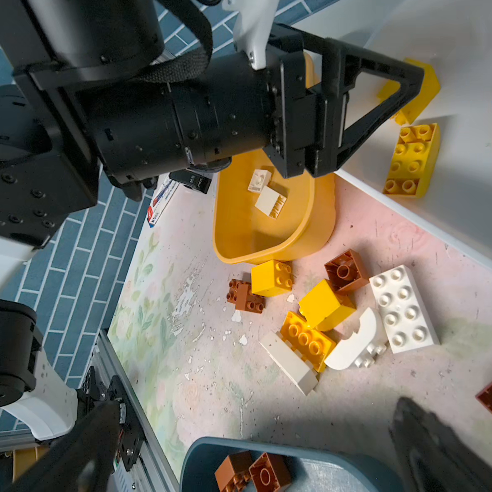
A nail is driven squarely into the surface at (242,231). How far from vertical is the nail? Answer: 76 deg
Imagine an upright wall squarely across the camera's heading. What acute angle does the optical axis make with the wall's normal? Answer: 39 deg
